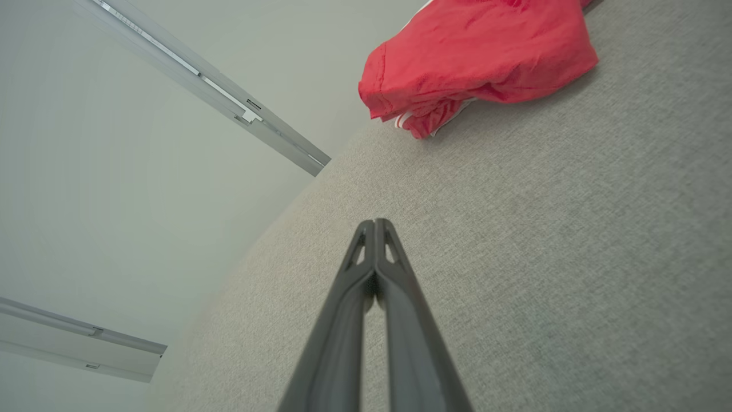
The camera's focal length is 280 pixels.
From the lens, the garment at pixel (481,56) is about 0.192 m away.
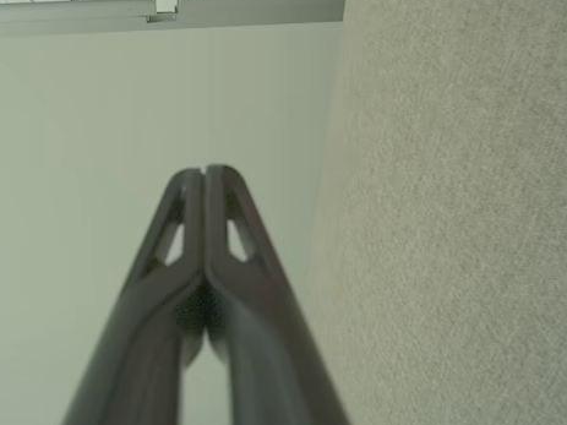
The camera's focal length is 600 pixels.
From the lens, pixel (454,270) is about 0.276 m away.
